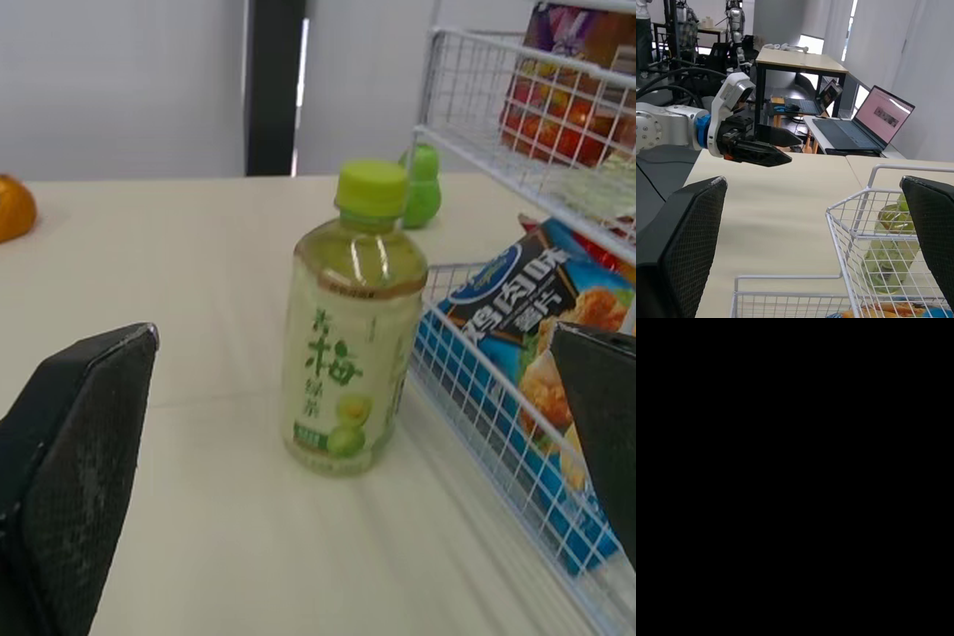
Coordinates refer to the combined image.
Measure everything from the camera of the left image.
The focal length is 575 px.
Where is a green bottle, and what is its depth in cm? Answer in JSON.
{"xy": [352, 321], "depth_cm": 25.0}
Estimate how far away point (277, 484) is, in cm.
29.2
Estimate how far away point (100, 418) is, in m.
0.075
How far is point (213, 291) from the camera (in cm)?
44.7
